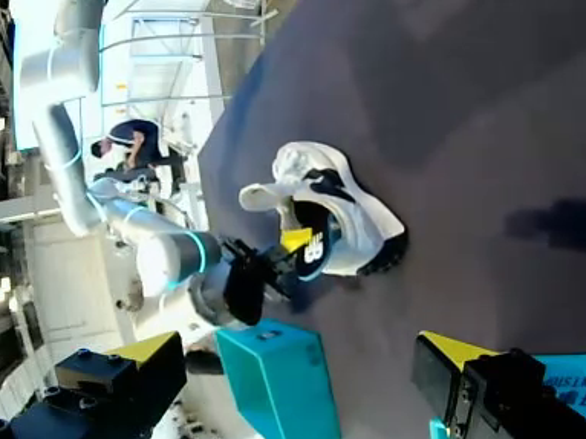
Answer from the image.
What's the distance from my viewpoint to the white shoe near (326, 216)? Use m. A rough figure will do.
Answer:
0.43
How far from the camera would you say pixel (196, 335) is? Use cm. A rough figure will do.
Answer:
48
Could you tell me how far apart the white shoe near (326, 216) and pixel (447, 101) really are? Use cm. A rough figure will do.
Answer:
22
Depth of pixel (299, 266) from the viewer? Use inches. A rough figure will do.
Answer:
17
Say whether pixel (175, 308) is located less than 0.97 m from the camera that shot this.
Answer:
yes
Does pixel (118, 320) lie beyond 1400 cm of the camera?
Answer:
no
